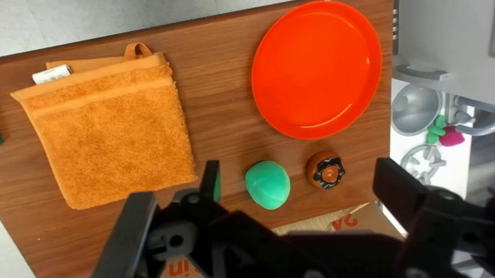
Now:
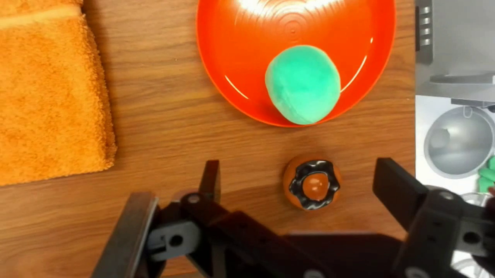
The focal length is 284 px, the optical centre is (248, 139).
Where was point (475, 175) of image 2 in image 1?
[426, 131]
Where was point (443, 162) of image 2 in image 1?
[402, 123]
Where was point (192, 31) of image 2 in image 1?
[245, 80]
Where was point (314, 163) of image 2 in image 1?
[328, 159]
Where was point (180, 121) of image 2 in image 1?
[237, 140]
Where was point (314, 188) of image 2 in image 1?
[329, 175]
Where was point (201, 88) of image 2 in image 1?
[251, 117]
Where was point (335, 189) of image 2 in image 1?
[342, 174]
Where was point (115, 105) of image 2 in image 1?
[191, 135]
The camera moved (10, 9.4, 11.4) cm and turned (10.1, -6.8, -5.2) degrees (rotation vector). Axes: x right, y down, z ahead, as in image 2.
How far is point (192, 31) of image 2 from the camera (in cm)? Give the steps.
In image 1: (245, 80)
Lens distortion: small
Without the rotation = (245, 80) rotated by (-10.1, 6.8, 5.2) degrees = (282, 132)
Shift in y = 132 - 31 = 101 px
Pixels from centre = 132 - 139 = -7 px
Depth = (focal length · move down - pixels from centre · move ahead) / shift = (284 · 9.4 - (-7) · 11.4) / 101 = (2669.6 - (-79.8)) / 101 = 2749.4 / 101 = 27.2 cm
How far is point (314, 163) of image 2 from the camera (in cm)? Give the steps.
In image 1: (328, 159)
Lens distortion: small
Without the rotation = (328, 159) rotated by (-10.1, 6.8, 5.2) degrees = (364, 222)
Shift in y = 222 - 163 = 59 px
Pixels from centre = 222 - 139 = 83 px
Depth = (focal length · move down - pixels from centre · move ahead) / shift = (284 · 9.4 - 83 · 11.4) / 59 = (2669.6 - 946.2) / 59 = 1723.4 / 59 = 29.2 cm
